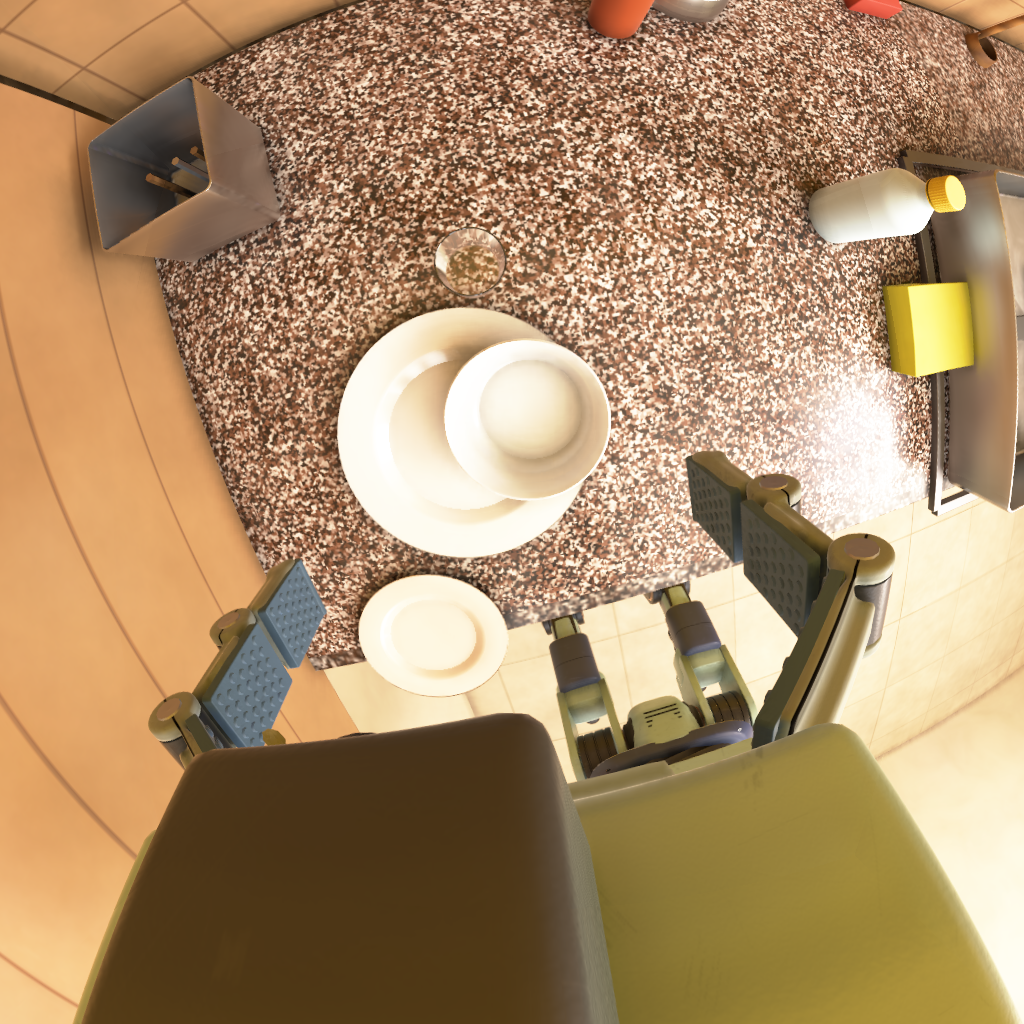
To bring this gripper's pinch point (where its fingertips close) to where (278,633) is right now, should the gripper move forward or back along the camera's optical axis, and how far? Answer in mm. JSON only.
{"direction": "back", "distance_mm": 27}

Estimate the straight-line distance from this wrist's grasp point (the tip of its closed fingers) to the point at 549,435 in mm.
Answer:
338

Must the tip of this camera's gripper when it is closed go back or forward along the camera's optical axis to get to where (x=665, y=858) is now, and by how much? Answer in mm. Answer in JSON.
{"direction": "back", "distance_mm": 135}

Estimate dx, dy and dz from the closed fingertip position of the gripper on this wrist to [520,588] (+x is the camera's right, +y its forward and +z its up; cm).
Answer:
(1.6, 40.9, -7.9)

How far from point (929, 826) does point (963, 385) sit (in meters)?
2.715

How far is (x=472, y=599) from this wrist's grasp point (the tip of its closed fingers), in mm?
408

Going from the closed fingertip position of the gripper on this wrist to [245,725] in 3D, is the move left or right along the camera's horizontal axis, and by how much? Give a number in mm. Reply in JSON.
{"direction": "left", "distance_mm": 65}

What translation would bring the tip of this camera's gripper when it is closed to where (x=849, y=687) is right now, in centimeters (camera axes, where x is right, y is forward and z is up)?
(6.8, -9.7, -2.3)

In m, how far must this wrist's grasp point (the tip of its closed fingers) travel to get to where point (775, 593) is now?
0.093

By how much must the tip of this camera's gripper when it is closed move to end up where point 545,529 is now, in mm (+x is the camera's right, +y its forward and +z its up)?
(42, 365, -9)

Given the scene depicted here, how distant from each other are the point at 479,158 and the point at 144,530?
0.468 m

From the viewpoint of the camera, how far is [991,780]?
1.656 metres

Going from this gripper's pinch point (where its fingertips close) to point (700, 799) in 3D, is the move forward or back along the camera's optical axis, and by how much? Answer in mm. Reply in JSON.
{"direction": "back", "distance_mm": 131}

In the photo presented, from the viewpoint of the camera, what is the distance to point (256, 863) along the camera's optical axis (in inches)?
0.92

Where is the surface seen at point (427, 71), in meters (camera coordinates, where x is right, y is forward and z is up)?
(-0.086, 0.373, 0.447)

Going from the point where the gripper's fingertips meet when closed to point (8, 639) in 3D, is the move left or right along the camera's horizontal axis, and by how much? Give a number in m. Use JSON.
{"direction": "left", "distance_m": 0.309}

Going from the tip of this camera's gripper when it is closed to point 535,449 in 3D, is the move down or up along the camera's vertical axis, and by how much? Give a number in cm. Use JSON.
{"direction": "up", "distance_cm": 7.2}

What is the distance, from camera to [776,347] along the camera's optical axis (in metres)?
0.493

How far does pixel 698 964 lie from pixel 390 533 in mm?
523

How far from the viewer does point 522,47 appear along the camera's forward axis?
0.366 metres
